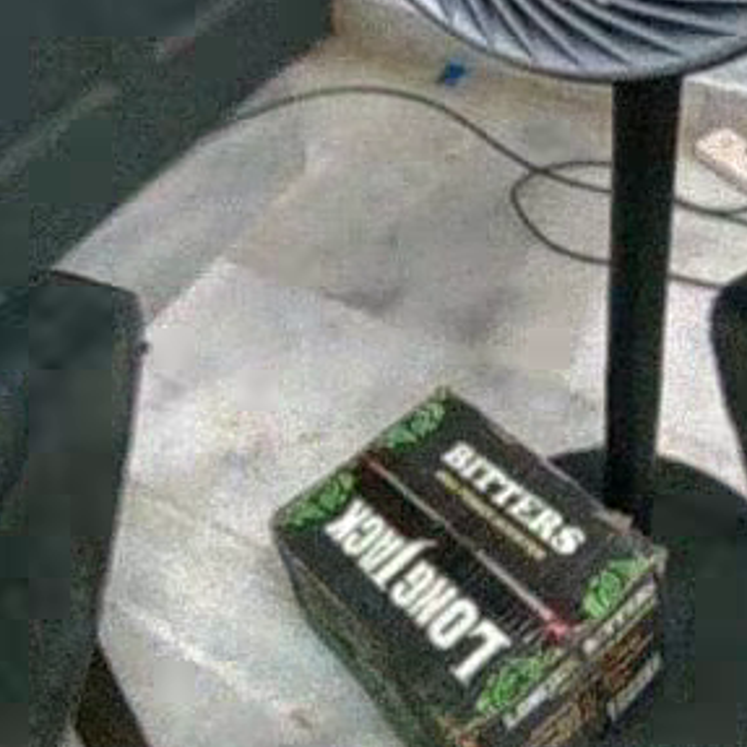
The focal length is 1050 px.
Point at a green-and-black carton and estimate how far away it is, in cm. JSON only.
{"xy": [477, 579], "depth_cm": 71.3}
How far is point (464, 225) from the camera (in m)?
1.187
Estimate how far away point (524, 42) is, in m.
0.458
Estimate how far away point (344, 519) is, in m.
0.774
